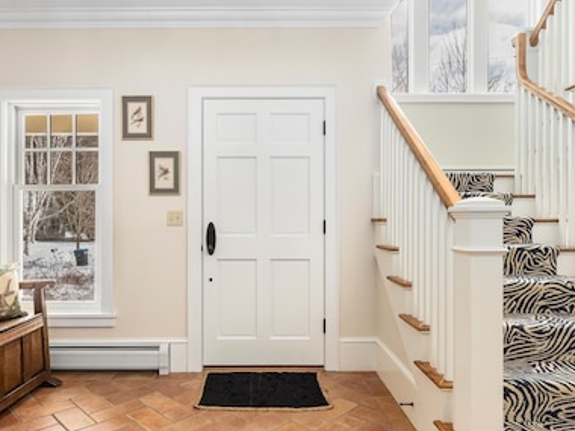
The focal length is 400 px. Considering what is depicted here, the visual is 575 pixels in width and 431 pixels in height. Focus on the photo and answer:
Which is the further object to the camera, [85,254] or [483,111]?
[483,111]

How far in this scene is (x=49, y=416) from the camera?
2.08 metres

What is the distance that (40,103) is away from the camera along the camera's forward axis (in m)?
2.97

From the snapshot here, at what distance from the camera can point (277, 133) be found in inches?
119

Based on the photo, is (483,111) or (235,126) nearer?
(235,126)

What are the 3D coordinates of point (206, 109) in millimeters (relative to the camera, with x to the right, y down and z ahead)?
(-615, -773, 2992)

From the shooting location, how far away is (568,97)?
10.1ft

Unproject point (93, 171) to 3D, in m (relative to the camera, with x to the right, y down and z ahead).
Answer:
(-1.51, -0.33, 3.01)

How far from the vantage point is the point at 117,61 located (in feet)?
9.78

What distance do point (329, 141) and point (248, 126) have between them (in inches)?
23.8

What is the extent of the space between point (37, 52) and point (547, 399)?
3791 mm

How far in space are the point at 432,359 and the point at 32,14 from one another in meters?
3.50

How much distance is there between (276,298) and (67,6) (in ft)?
8.53

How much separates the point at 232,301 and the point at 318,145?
133 cm

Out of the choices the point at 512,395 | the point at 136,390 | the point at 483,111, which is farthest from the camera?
the point at 483,111

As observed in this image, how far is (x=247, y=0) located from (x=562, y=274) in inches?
107

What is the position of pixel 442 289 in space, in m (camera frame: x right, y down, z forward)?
(0.68, 0.34, 1.81)

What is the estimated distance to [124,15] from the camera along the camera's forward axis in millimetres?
2964

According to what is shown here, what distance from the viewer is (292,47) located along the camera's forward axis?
3.08 metres

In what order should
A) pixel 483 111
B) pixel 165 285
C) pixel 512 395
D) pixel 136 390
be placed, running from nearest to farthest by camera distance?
pixel 512 395 → pixel 136 390 → pixel 165 285 → pixel 483 111

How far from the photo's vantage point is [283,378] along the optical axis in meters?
2.70

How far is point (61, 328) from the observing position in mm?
2803

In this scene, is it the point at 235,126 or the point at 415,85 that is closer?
the point at 235,126
